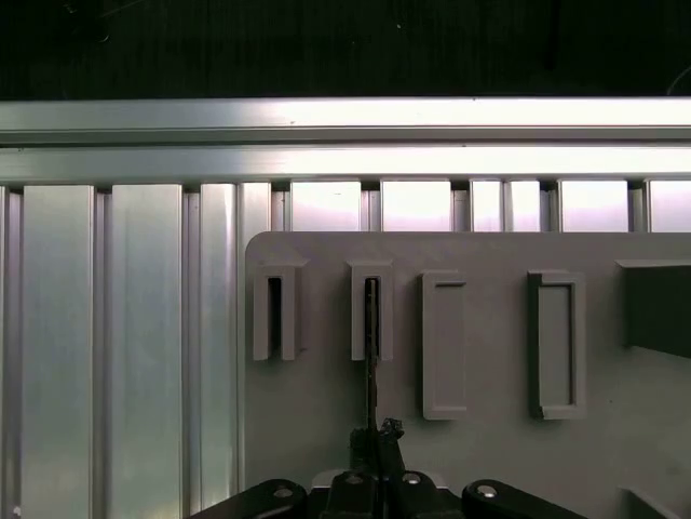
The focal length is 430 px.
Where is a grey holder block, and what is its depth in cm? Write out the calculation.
Location: (555, 292)
Endpoints: (557, 271), (557, 418)
Span in pixels = 418 - 271 = 147 px
Actual span ≈ 5.8 cm
Depth = focal length · actual span / span in pixels = 430 · 5.8 / 147 = 17.0 cm
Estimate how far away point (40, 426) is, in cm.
18.5
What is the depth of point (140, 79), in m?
0.998
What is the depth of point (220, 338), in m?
0.186
